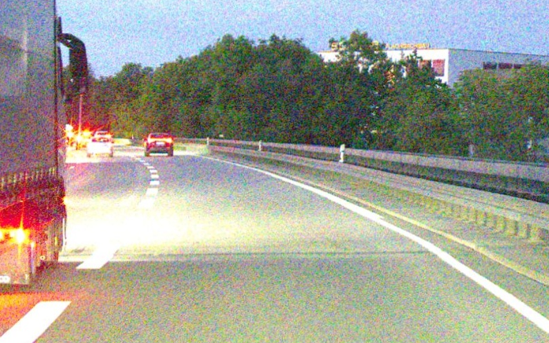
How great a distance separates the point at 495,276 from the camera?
26363 millimetres

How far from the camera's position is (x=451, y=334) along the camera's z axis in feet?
62.1

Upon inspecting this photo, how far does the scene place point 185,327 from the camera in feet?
63.9

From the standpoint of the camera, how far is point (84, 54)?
2798 centimetres

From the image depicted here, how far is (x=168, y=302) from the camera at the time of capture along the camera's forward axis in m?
22.2

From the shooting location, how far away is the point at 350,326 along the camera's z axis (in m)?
19.7

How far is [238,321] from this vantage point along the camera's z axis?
20.2 meters

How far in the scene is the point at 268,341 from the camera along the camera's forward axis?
18.1 metres

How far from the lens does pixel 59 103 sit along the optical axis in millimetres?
25033
